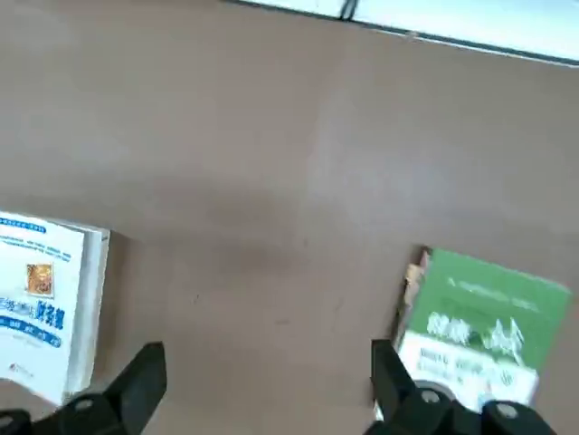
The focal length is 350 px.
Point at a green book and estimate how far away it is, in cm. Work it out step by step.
Pixel: (483, 321)
Edges: (406, 303), (545, 358)
Span in pixels = sqrt((545 - 406)^2 + (358 - 303)^2) = 149 px
Physical span: about 18.3 cm
Depth = focal length * physical span / span in pixels = 350 * 18.3 / 149 = 43.0 cm
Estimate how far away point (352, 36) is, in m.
0.460
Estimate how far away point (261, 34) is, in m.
0.468
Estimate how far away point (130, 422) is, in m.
0.110
